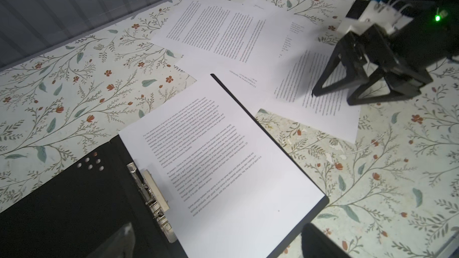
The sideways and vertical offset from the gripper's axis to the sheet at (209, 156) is 1.0 cm to the left and 7.4 cm down.
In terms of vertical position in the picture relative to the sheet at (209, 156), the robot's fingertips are further down.
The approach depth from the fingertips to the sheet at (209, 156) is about 18.8 cm.
